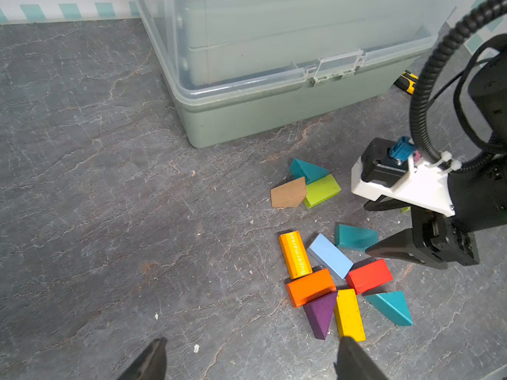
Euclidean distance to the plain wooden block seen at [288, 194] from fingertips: 29 centimetres.
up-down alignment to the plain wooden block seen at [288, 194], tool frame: Down: 5 centimetres.
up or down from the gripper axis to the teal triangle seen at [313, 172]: Down.
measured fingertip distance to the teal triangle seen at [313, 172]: 32 centimetres.
